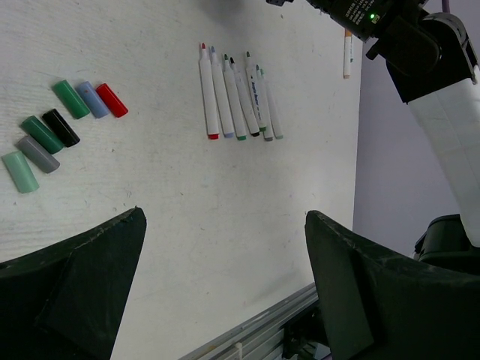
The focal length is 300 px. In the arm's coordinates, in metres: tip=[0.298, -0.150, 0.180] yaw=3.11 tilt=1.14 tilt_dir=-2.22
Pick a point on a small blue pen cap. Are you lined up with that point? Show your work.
Small blue pen cap: pixel (85, 90)
Where the gripper would land, going straight down: (80, 196)
Gap right in the picture ≈ 0.001 m
Gap up in the picture ≈ 0.089 m
Picture right, in the arm's axes = (cos(yaw), sin(yaw)) = (cos(3.11), sin(3.11)) = (-1.000, 0.032)
Picture up, in the arm's axes = (-sin(yaw), cos(yaw)) = (-0.032, -1.000)
Move = gap right × picture right + gap up × picture up = 0.001 × (-1.000, 0.032) + 0.089 × (-0.032, -1.000) = (-0.004, -0.089) m
Goal = tip + move = (0.298, -0.150) + (-0.004, -0.089) = (0.294, -0.239) m
Length of the move = √((-0.004)² + (-0.089)²) = 0.089 m
Lined up (within 0.02 m)? 0.089 ≥ 0.02, so no
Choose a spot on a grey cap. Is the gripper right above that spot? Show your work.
Grey cap: pixel (27, 145)
Where the gripper would land, going straight down: (80, 196)
Gap right in the picture ≈ -0.040 m
Gap up in the picture ≈ 0.041 m
Picture right, in the arm's axes = (cos(yaw), sin(yaw)) = (cos(3.11), sin(3.11)) = (-1.000, 0.032)
Picture up, in the arm's axes = (-sin(yaw), cos(yaw)) = (-0.032, -1.000)
Move = gap right × picture right + gap up × picture up = -0.040 × (-1.000, 0.032) + 0.041 × (-0.032, -1.000) = (0.039, -0.042) m
Goal = tip + move = (0.298, -0.150) + (0.039, -0.042) = (0.337, -0.192) m
Length of the move = √(0.039² + (-0.042)²) = 0.057 m
Lined up (within 0.02 m)? 0.057 ≥ 0.02, so no
